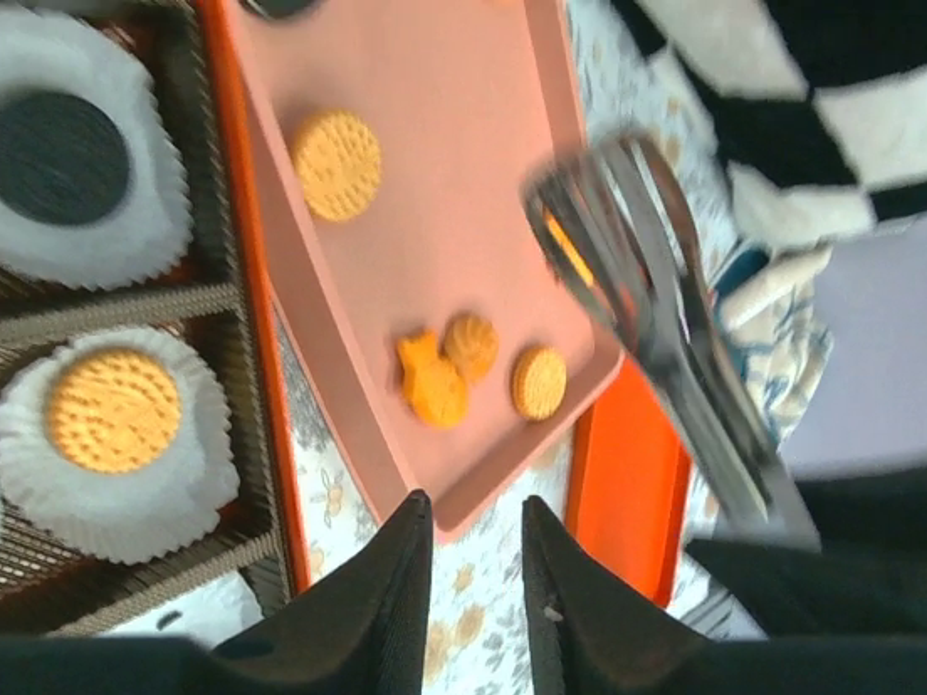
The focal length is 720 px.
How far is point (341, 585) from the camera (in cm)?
9.4
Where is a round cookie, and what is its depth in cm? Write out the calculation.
Position in the image: (116, 410)
Edges: (67, 458), (158, 366)
Apparent size = sqrt((158 - 67)^2 + (458 - 366)^2) = 129 px
Actual size ≈ 4.6 cm
Distance = focal length * actual size / apparent size = 720 * 4.6 / 129 = 25.7 cm
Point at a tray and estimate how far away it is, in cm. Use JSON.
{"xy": [403, 62], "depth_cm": 35.8}
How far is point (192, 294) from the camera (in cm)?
26.0
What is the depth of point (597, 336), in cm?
53.3
